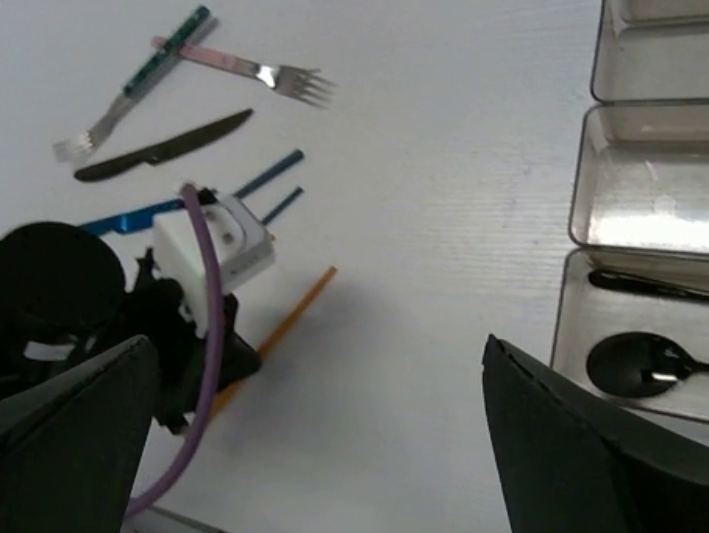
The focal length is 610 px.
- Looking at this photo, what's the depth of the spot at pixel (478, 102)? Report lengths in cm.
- 42.8 cm
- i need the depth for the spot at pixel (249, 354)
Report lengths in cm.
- 44.2 cm
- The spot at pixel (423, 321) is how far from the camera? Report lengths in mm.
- 418 mm
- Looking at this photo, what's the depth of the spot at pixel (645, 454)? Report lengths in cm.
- 7.9 cm
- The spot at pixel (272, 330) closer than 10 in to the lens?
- nope
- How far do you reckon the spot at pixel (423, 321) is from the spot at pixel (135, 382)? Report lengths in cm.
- 30.2 cm
